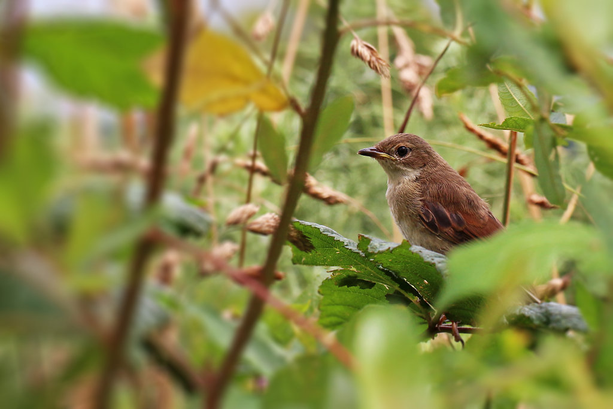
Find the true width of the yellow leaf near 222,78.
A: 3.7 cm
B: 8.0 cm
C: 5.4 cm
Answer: A: 3.7 cm
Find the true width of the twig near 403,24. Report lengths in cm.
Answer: 0.3 cm
